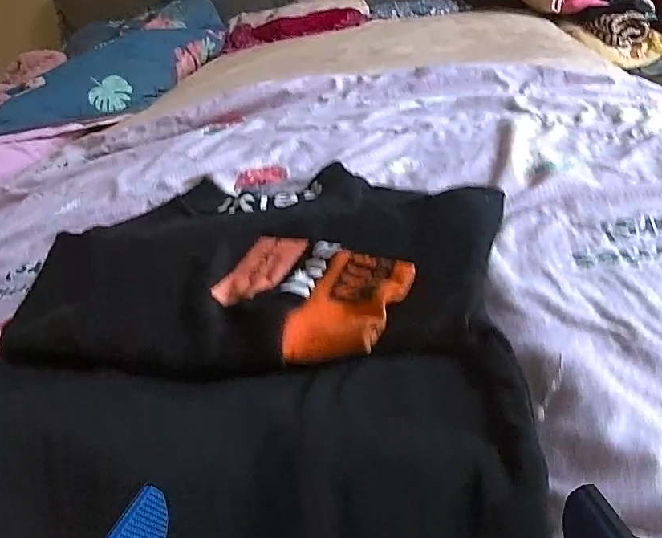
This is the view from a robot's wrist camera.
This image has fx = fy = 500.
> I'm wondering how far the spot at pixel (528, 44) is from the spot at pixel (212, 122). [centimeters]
~72.9 centimeters
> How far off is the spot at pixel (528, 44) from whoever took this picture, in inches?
~38.4 inches
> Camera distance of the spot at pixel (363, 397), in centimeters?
~22.4 centimeters
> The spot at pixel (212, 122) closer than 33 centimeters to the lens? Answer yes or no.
No
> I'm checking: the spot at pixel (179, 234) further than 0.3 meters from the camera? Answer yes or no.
Yes
